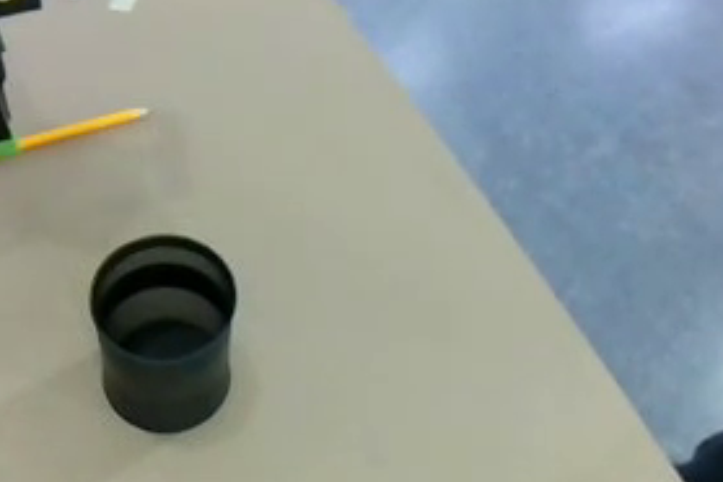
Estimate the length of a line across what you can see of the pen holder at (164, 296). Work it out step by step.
Actual size ≈ 12.0 cm
Edges: (163, 237), (163, 431)
Apparent size = 431 - 237 = 194 px
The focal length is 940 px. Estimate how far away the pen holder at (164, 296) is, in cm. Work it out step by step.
Distance from the camera = focal length · actual size / apparent size = 940 · 12.0 / 194 = 58.1 cm
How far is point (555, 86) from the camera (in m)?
2.115
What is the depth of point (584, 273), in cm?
185.9
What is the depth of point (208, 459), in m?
0.580
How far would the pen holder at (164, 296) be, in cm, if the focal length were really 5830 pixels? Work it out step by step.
Distance from the camera = focal length · actual size / apparent size = 5830 · 12.0 / 194 = 360.6 cm
